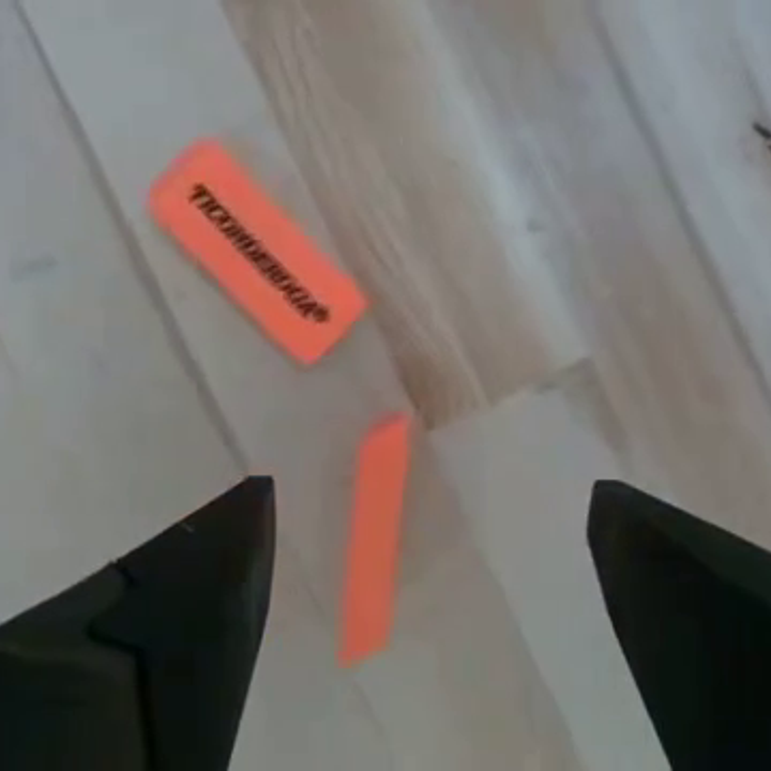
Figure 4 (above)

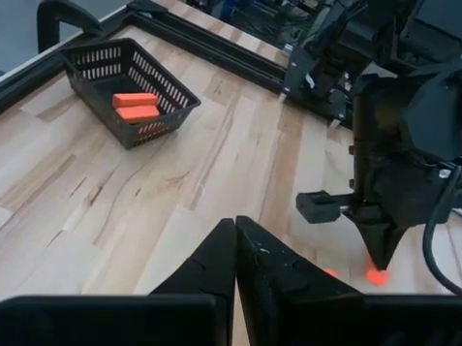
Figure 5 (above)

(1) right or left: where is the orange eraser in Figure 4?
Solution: Left.
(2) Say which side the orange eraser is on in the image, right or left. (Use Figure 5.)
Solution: Left.
